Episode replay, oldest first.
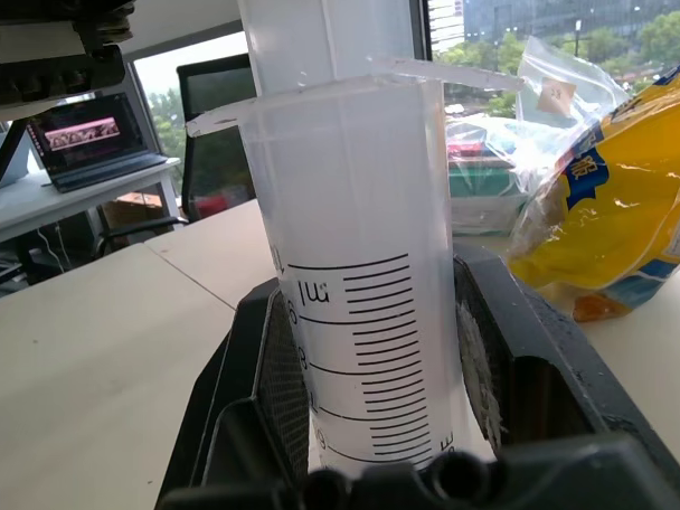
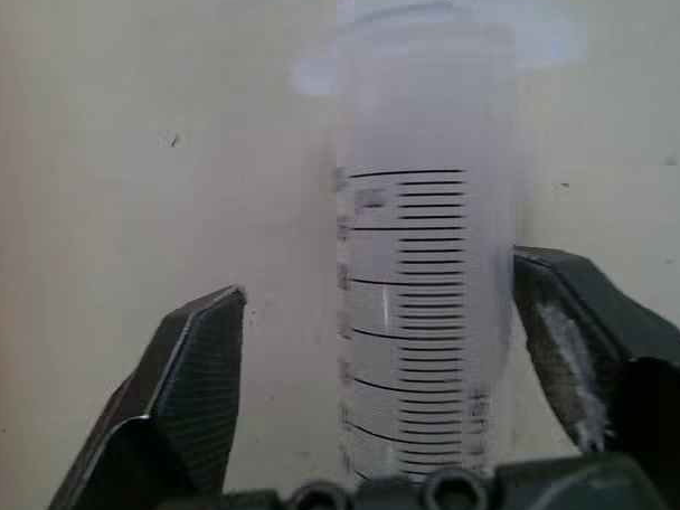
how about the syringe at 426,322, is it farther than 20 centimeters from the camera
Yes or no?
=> No.
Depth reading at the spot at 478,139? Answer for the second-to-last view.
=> 38.6 centimeters.
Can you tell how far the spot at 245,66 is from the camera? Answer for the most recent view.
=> 11.5 centimeters.
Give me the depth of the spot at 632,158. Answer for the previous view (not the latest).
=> 23.0 centimeters.
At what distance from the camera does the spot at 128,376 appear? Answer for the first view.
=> 31.7 centimeters.
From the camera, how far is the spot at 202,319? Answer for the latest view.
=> 8.0 centimeters.
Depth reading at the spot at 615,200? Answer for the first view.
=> 23.7 centimeters.
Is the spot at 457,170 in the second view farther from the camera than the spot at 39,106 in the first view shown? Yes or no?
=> No.
